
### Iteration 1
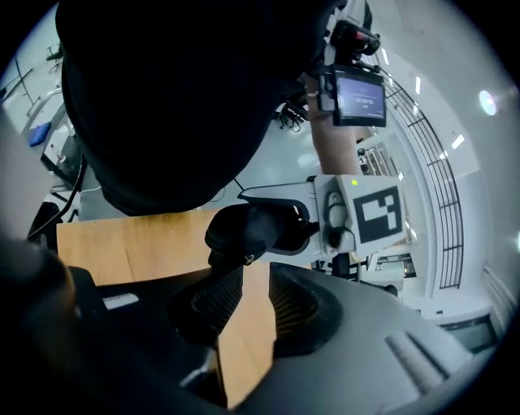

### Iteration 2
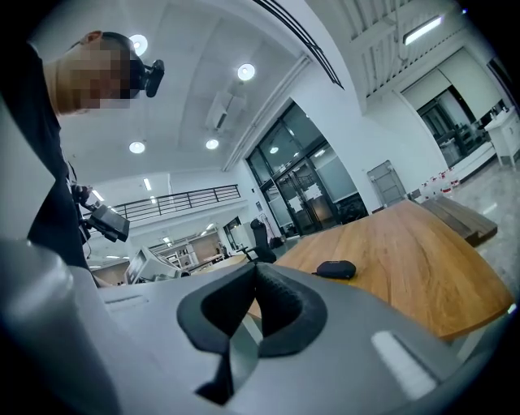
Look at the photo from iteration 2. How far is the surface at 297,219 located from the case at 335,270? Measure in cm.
Straight line: 421.5 centimeters.
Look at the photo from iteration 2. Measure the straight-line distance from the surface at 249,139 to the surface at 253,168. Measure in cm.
I'd say 132.8 centimeters.
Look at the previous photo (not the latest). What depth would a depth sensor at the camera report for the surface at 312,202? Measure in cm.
Roughly 13.0 centimeters from the viewpoint.
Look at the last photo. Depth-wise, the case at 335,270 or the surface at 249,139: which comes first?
The case at 335,270, I think.
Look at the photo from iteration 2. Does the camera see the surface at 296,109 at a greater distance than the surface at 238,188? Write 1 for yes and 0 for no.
0
